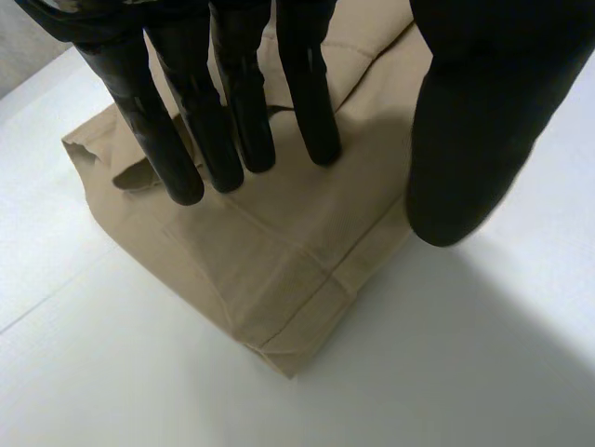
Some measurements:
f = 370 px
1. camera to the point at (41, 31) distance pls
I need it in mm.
556 mm
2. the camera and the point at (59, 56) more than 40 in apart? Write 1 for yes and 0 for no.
0
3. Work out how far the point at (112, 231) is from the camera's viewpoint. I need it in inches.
9 in
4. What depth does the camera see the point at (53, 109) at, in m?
0.40 m
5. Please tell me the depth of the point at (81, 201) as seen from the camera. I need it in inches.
10 in
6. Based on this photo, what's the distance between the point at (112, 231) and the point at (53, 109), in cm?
27 cm
